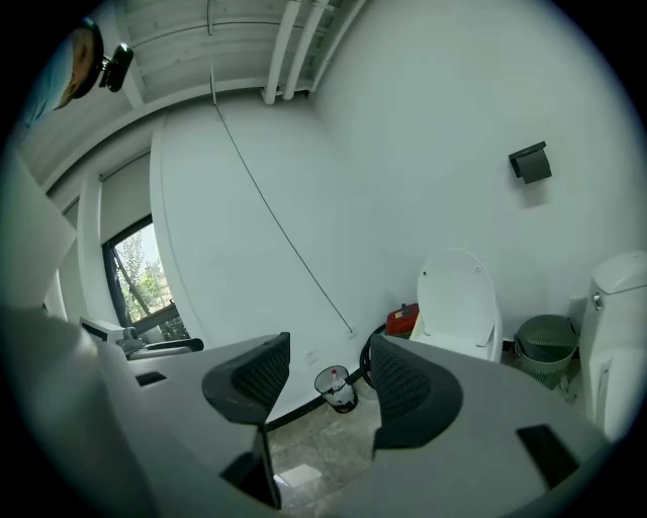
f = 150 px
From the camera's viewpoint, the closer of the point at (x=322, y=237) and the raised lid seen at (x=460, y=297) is the raised lid seen at (x=460, y=297).
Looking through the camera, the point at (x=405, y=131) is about 72 cm away.
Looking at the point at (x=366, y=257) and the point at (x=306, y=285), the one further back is the point at (x=366, y=257).
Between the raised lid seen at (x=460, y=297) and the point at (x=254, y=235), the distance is 115 cm.
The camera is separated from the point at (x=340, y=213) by 118 cm.
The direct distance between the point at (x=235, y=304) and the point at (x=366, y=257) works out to 101 cm.
